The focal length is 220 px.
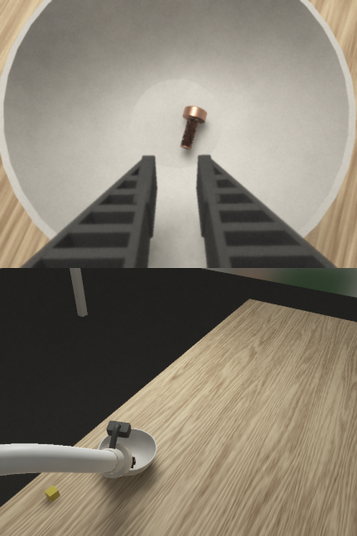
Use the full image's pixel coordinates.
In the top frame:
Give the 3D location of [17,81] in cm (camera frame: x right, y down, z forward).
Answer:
(-7.4, -2.4, 10.3)

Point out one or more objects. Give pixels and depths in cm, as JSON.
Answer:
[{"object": "bowl", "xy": [137, 91], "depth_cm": 15.5}, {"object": "bolt", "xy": [193, 120], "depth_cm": 14.1}]

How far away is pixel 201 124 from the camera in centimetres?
15.2

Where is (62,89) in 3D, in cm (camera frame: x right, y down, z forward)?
(-6.6, -2.5, 12.6)

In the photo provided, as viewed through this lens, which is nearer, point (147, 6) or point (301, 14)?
point (301, 14)

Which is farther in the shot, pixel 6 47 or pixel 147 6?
pixel 6 47

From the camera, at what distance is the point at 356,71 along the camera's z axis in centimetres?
16.5

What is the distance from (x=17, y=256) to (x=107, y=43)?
0.471 feet

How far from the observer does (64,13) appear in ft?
0.373

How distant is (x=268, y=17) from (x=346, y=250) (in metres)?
0.151

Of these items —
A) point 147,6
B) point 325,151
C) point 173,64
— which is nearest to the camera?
point 325,151

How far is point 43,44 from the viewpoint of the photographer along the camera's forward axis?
0.367 ft

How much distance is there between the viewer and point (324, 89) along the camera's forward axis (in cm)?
11.0

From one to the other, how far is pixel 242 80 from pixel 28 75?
12.2 cm

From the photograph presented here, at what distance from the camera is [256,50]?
0.450 feet

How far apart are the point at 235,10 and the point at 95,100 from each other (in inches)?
3.99

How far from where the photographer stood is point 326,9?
175mm

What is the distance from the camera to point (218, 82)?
15.6 centimetres
